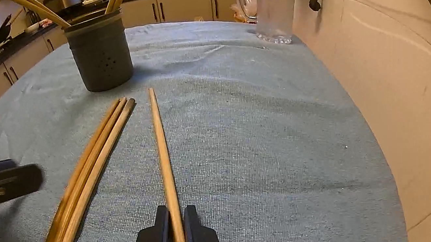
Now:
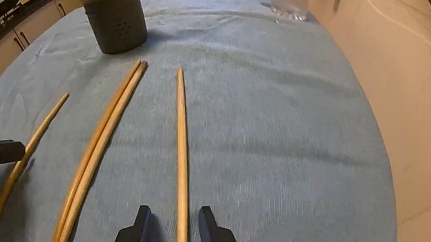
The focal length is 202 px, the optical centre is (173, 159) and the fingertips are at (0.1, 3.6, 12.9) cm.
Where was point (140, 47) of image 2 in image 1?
[127, 83]
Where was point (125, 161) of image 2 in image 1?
[114, 211]
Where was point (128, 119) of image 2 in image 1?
[116, 163]
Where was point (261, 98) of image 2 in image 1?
[256, 130]
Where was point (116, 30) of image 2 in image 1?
[100, 66]
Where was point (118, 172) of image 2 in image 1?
[107, 224]
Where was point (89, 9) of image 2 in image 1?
[73, 43]
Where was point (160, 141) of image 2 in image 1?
[151, 187]
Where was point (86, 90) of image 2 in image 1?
[70, 131]
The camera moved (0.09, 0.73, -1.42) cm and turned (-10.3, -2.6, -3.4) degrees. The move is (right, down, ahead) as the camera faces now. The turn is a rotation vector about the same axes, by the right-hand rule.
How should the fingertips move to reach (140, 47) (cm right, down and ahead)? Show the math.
Match in image 1: (127, 83)
Lens distortion: too large to triangulate
Depth by eye ≈ 24.3 cm
Right of the camera ≈ -4.4 cm
Down from the camera ≈ -15.4 cm
Offset = (right, down, depth) - fingertips = (-4.4, -15.4, 24.3) - (0.1, 3.6, 12.9) = (-4.5, -19.0, 11.4) cm
Is that point where the fingertips would close? no
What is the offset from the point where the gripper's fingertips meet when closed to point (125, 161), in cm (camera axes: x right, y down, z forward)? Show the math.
Match in image 1: (114, 211)
Lens distortion: small
Corrected for the turn = (114, 211) rotated by (10.3, 2.6, 3.4) degrees = (124, 170)
Parallax in y = 170 - 161 = 9 px, too small to triangulate
Depth by eye ≈ 15.6 cm
Right of the camera = (x - centre x) * depth / focal length = (125 - 173) * 15.6 / 202 = -3.7 cm
Down from the camera = (y - centre y) * depth / focal length = (161 - 159) * 15.6 / 202 = 0.2 cm
Offset = (right, down, depth) - fingertips = (-3.7, 0.2, 15.6) - (0.1, 3.6, 12.9) = (-3.8, -3.4, 2.7) cm
Is that point where the fingertips would close? no
